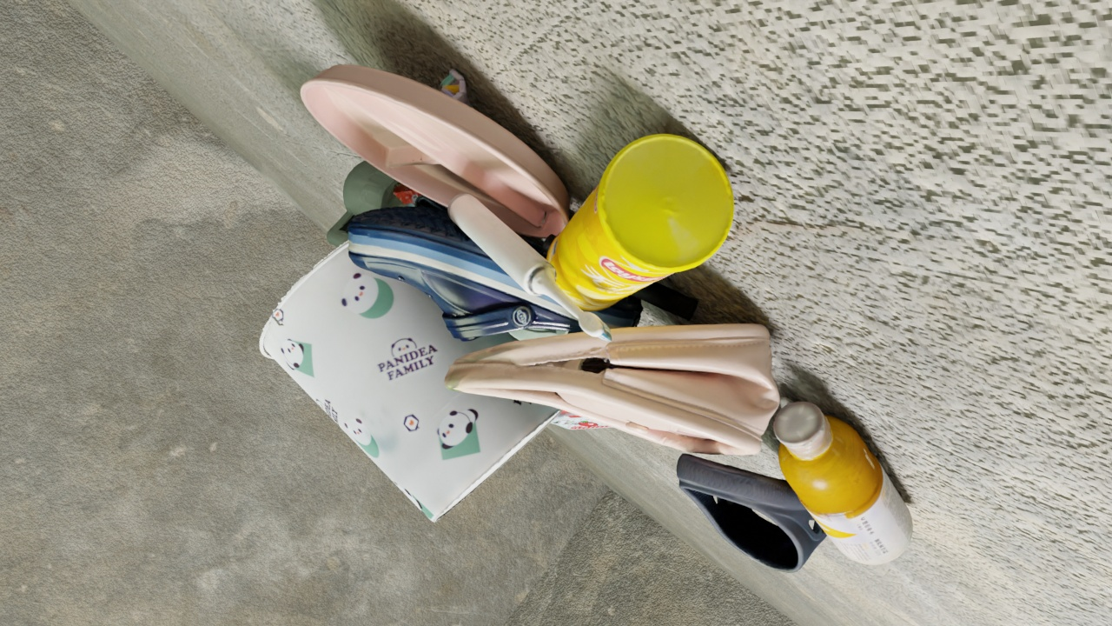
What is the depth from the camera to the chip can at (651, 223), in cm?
50.6
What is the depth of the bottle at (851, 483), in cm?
62.9
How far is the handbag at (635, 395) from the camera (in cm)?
61.1
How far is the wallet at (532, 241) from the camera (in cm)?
80.2
